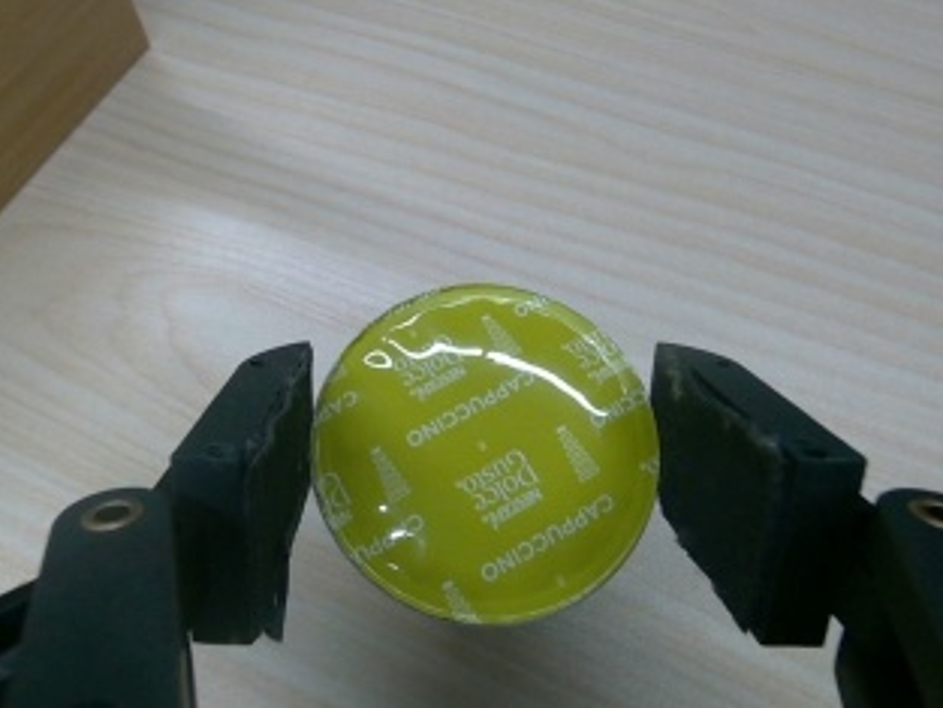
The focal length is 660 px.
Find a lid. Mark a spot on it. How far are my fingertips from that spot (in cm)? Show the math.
Where the fingertips would meet: at (475, 384), depth ≈ 11.2 cm
Lid: at (489, 444), depth ≈ 8.3 cm
Forward = object depth − fingertip depth = 8.3 − 11.2 = -2.9 cm
Right of the fingertips ≈ 0.0 cm
Down from the fingertips ≈ 0.6 cm
Total distance = √(forward² + right² + down²) = √((-2.9)² + 0.0² + 0.6²) = 3.0 cm
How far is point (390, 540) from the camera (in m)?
0.080
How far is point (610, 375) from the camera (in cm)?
8.7
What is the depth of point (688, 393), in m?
0.087
